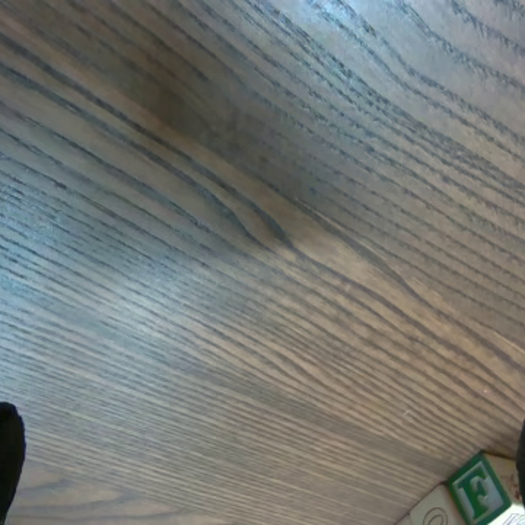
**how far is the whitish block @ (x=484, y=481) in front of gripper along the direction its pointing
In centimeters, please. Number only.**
10

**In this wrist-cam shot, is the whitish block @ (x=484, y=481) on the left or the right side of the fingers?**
right

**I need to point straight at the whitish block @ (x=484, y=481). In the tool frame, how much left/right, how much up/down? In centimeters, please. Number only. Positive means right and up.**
(11, -13)

